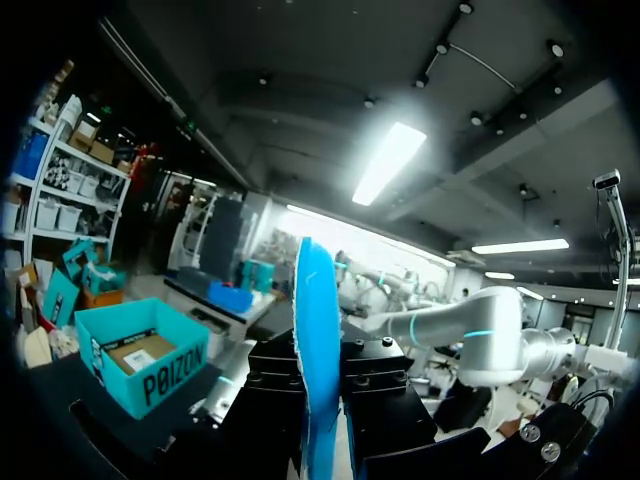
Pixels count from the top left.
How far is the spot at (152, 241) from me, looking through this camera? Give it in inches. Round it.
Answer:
129
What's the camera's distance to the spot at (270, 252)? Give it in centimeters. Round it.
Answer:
608
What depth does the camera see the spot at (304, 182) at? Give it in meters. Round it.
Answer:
5.98
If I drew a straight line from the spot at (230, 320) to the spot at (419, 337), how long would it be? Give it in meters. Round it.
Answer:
1.24
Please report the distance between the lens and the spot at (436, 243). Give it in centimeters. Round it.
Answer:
583
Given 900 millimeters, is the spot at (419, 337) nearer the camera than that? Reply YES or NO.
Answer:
YES
